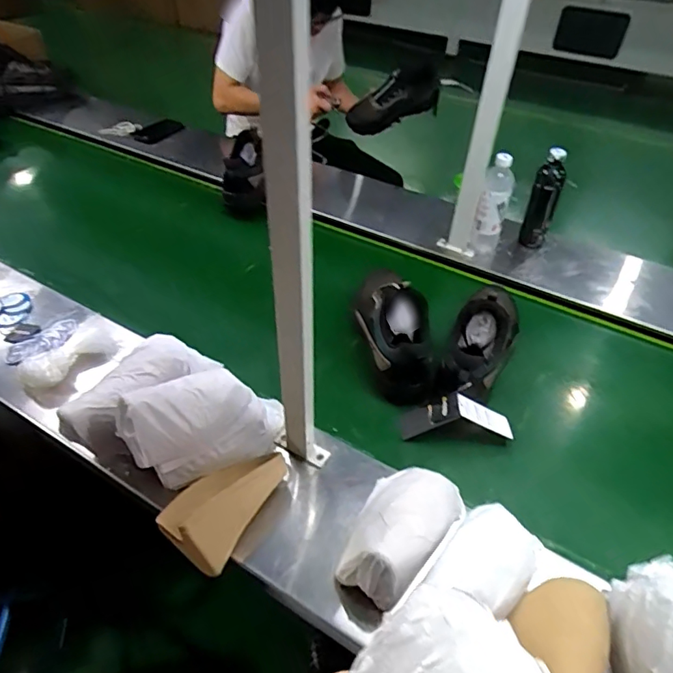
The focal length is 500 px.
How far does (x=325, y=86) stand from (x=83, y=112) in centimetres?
79.2

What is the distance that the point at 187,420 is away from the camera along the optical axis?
2.231 feet

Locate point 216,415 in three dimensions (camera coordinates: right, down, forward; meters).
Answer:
(-0.169, 0.111, 0.702)

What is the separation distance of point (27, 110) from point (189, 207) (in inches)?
33.70

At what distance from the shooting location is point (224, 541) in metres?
0.63

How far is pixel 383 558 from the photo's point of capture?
1.889 ft

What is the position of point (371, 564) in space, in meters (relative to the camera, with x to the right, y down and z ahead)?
(0.041, 0.266, 0.582)

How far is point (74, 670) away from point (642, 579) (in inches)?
49.01

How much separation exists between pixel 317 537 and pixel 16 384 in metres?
0.58

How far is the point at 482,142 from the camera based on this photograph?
3.264 feet

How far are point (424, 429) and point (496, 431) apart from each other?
0.381 feet

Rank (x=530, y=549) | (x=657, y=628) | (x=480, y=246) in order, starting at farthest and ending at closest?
(x=480, y=246)
(x=530, y=549)
(x=657, y=628)

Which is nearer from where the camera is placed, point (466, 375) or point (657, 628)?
point (657, 628)

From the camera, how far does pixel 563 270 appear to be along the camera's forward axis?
1181 mm

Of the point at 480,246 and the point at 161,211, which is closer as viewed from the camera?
the point at 480,246

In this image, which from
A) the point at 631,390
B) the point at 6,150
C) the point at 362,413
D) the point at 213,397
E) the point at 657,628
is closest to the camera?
the point at 657,628

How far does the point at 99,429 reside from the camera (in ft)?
2.21

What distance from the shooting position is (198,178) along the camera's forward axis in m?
1.44

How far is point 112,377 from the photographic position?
724 millimetres

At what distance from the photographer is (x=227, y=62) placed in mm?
1478

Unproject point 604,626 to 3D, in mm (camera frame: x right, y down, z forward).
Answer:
(303, 329, 566)

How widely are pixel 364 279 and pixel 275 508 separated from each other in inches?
19.56

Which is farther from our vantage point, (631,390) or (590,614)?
(631,390)
